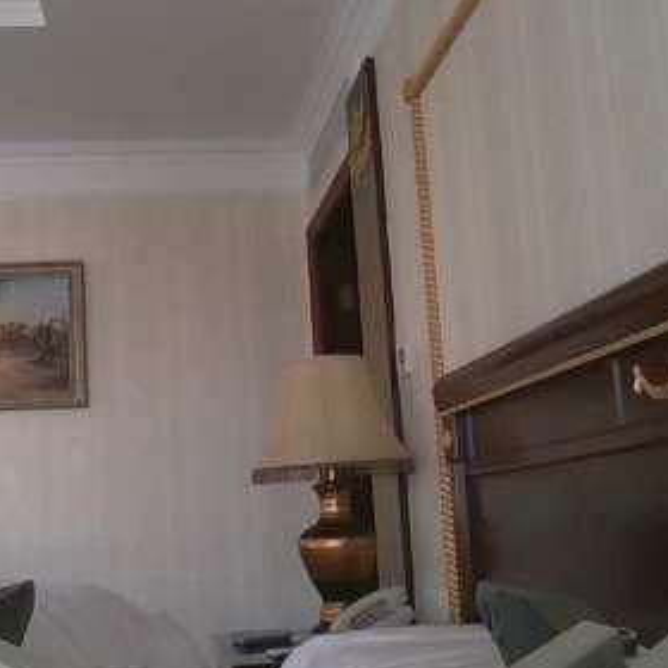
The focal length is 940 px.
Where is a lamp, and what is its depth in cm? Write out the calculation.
Position in the image: (332, 428)
Opposite edges: (286, 371), (376, 561)
Size in pixels = √((376 − 286)² + (561 − 371)²) = 210 px
True size ≈ 54.7 cm
Depth = focal length × true size / size in pixels = 940 × 54.7 / 210 = 244.8 cm
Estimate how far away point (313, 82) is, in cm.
343.6
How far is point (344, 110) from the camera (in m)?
3.183
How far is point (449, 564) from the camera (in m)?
2.174
